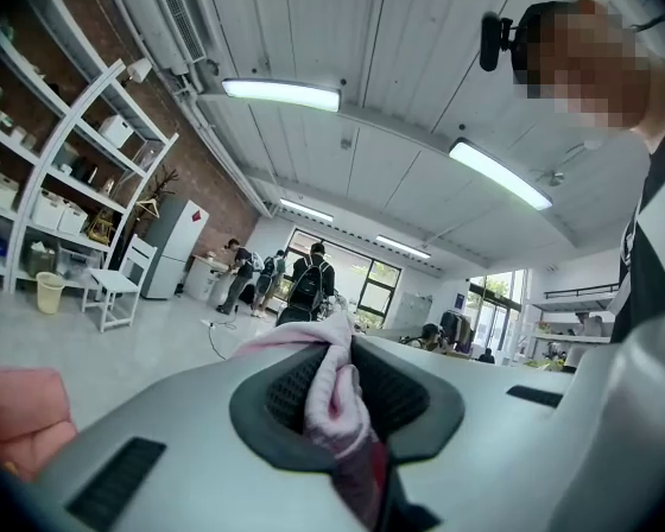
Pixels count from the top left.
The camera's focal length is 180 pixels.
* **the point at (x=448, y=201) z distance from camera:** 234 cm
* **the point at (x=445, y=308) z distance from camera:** 463 cm
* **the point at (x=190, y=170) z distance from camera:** 249 cm
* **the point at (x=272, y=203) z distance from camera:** 492 cm
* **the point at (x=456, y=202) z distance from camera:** 228 cm
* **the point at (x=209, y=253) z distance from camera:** 399 cm
